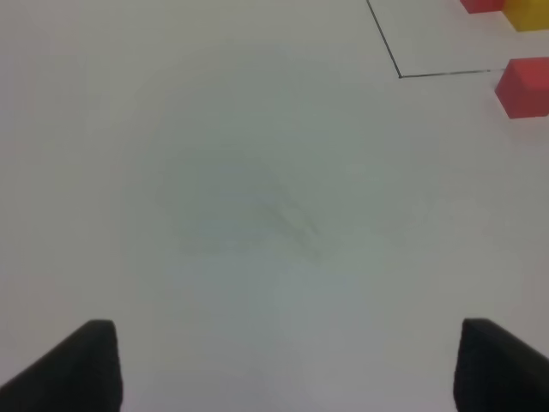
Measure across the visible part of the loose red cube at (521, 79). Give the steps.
Actual size ~ 5.7 cm
Opposite edges: (521, 58), (521, 118)
Apparent size = 118 - 58 = 60 px
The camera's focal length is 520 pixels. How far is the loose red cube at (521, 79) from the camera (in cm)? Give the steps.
Depth = focal length * actual size / apparent size = 520 * 5.7 / 60 = 49.4 cm
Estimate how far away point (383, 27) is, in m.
0.582
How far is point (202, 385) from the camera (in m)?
0.339
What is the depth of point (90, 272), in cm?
37.9
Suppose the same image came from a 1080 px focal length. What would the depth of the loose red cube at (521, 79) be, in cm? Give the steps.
Depth = focal length * actual size / apparent size = 1080 * 5.7 / 60 = 102.6 cm
